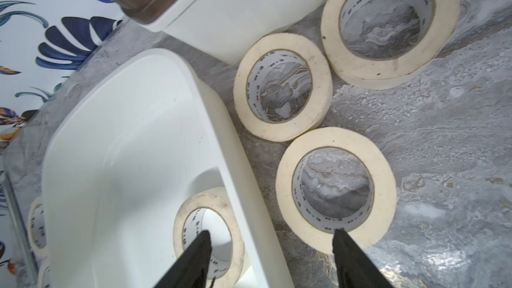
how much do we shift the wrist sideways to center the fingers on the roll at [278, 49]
Right: 0.3 cm.
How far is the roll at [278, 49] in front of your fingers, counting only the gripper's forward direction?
17.9 cm.
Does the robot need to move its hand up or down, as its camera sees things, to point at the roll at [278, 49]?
Up.
